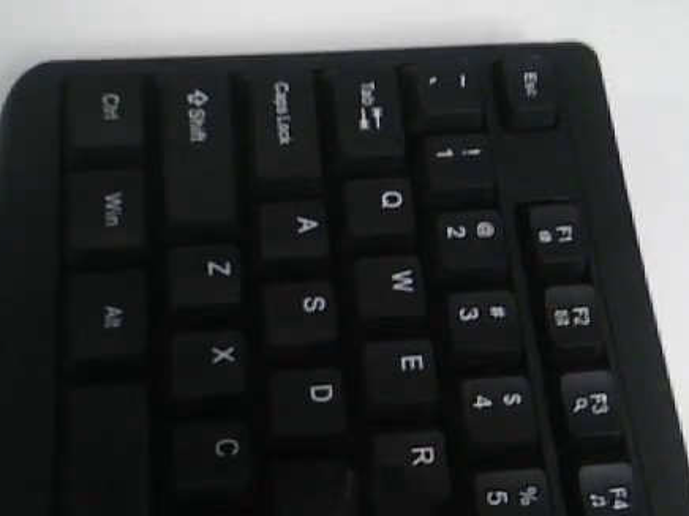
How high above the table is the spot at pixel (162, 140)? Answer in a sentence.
Relative to the table, the height of the spot at pixel (162, 140) is 1.9 cm.
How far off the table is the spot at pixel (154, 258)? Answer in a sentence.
The spot at pixel (154, 258) is 1.9 cm above the table.
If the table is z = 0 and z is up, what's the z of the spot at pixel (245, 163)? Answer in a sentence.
Relative to the table, the height of the spot at pixel (245, 163) is 1.9 cm.
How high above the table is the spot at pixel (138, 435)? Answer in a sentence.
The spot at pixel (138, 435) is 2.0 cm above the table.
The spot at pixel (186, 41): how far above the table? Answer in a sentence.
Relative to the table, the height of the spot at pixel (186, 41) is 0.0 cm.
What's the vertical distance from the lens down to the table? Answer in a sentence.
The lens's height over the table is 17.1 cm.
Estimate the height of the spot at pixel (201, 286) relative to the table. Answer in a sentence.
The spot at pixel (201, 286) is 2.1 cm above the table.
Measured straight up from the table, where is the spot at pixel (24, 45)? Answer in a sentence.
The spot at pixel (24, 45) is 0.0 cm above the table.
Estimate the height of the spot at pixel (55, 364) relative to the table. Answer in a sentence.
Relative to the table, the height of the spot at pixel (55, 364) is 1.6 cm.
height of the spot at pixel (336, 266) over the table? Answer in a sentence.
Relative to the table, the height of the spot at pixel (336, 266) is 1.9 cm.
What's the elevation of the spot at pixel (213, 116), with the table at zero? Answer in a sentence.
Relative to the table, the height of the spot at pixel (213, 116) is 2.1 cm.
